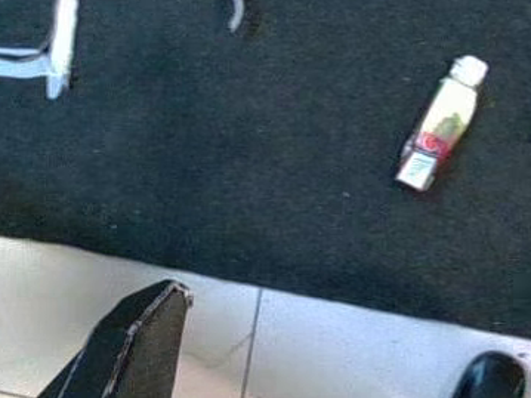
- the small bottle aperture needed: 0.046 m.
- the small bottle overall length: 0.156 m.
